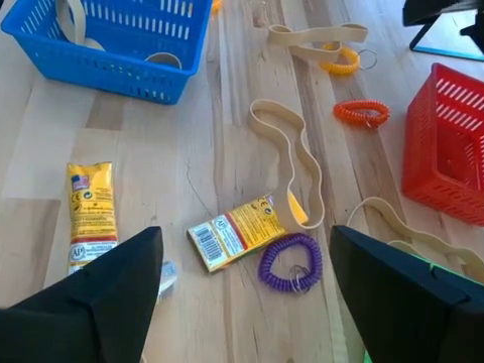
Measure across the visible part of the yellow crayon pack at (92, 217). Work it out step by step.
Actual size ≈ 3.0 cm
Endpoints: (71, 217), (115, 217)
Size in the image = 115 - 71 = 44 px
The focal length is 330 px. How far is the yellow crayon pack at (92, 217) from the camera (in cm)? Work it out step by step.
Distance from the camera = focal length × actual size / size in the image = 330 × 3.0 / 44 = 22.5 cm
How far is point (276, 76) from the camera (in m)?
0.369
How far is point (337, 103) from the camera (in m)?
0.360
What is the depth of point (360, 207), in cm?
30.9
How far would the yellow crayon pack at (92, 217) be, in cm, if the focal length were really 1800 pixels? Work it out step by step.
Distance from the camera = focal length × actual size / size in the image = 1800 × 3.0 / 44 = 122.7 cm
